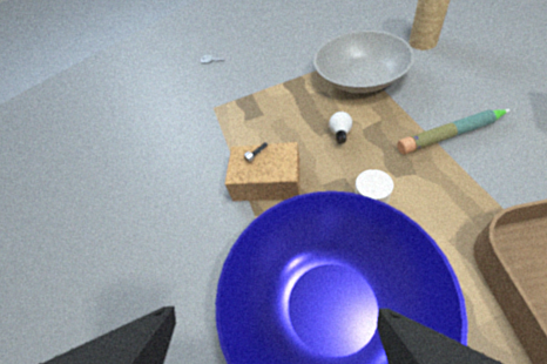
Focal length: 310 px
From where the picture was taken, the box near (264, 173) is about 305 mm away.
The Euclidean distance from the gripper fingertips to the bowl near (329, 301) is 153 mm.
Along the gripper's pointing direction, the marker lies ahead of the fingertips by 234 mm.
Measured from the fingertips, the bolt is 215 mm away.
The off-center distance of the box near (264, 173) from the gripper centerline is 12 mm left.
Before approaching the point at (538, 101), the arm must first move 298 mm right and 69 mm up.
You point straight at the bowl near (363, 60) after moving 123 mm right and 121 mm up.
